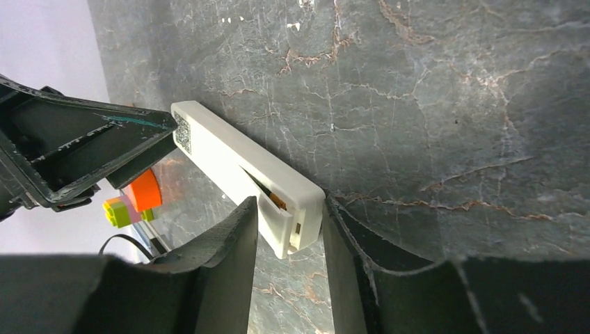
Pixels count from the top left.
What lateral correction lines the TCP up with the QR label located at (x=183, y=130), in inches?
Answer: Left by 3.2 inches.
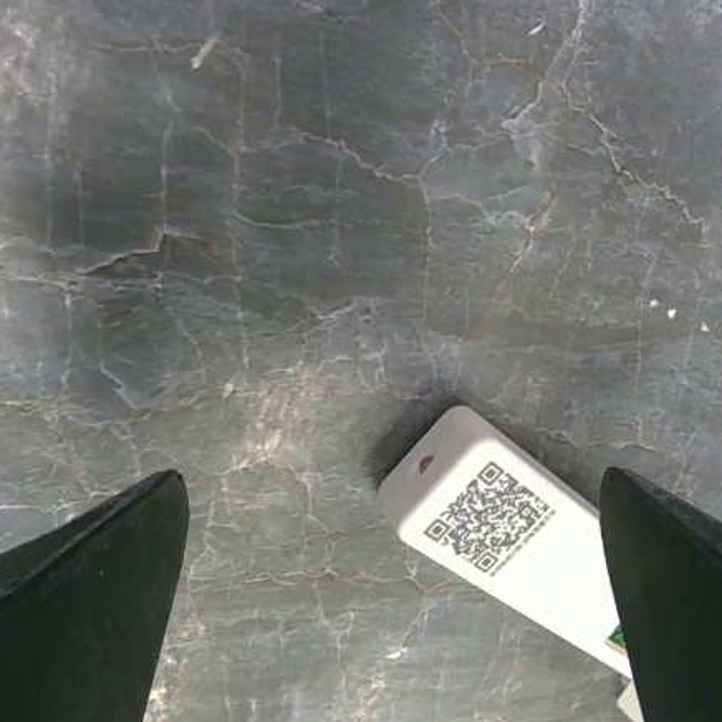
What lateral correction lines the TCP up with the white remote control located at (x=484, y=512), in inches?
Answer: Right by 0.9 inches.
